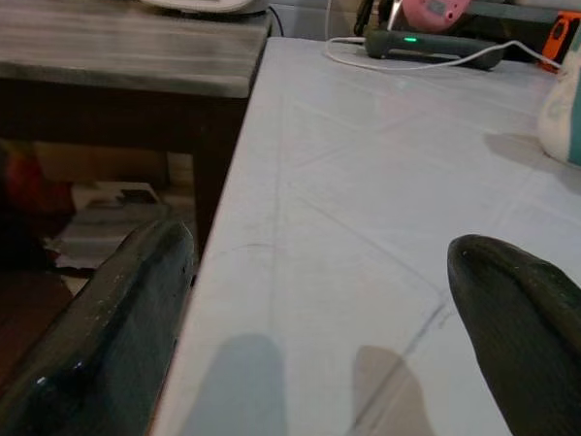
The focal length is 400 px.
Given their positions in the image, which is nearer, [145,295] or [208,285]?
[145,295]

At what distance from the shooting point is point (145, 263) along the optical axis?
75mm

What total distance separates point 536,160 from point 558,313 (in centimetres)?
27.2

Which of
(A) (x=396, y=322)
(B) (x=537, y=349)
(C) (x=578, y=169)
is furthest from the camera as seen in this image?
(C) (x=578, y=169)

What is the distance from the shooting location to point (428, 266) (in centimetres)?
17.4

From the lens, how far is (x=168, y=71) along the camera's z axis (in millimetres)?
415

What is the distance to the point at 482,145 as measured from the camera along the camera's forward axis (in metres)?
0.311

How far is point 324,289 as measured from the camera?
0.156 meters

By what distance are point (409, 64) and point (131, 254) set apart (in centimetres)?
57.4

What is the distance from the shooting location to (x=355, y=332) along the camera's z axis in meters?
0.139

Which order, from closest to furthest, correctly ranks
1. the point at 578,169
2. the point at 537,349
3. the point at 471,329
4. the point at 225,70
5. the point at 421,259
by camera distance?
the point at 537,349, the point at 471,329, the point at 421,259, the point at 578,169, the point at 225,70

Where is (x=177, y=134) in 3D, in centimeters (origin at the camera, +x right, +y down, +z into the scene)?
(-12.6, -9.2, 43.9)

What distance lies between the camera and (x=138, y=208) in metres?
0.994

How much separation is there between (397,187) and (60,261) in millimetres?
870

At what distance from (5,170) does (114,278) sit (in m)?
1.215

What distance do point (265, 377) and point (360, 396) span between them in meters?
0.029

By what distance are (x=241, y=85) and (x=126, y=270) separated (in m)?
0.360

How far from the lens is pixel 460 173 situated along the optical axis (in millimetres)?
262

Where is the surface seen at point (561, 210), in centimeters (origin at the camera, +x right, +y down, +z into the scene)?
(16.0, -0.5, 23.0)

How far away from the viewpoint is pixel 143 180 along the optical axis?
101.5 cm

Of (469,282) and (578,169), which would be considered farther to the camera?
(578,169)

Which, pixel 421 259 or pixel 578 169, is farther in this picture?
pixel 578 169

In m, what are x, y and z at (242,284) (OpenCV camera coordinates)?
(-0.019, 0.026, 0.156)
